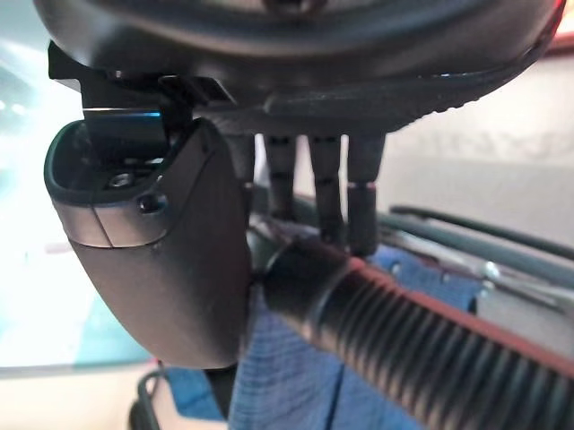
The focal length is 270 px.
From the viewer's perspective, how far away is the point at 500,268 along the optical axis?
0.677 ft

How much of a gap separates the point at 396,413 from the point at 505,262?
0.483 feet

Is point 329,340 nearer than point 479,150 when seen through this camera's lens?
Yes

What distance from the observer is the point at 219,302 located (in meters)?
0.07

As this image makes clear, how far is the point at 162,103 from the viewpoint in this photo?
4.9cm

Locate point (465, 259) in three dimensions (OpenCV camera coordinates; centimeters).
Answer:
(14.0, 2.8, 21.2)

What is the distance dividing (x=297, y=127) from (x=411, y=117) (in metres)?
0.03

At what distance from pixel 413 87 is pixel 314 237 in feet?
0.19

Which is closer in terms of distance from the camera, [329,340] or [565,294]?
[329,340]

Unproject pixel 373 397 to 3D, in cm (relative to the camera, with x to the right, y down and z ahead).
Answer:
(4.7, 9.4, 14.7)

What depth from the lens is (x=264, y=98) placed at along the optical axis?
5.9 centimetres

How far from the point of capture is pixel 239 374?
0.10m

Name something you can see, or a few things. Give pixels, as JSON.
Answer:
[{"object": "ribbed black rubber grip", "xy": [413, 340]}]

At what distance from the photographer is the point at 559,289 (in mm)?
186

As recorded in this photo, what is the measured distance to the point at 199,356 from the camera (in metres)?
0.07

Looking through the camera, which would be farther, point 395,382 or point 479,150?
point 479,150

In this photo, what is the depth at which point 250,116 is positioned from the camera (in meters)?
0.07

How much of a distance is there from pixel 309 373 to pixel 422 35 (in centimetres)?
11.2
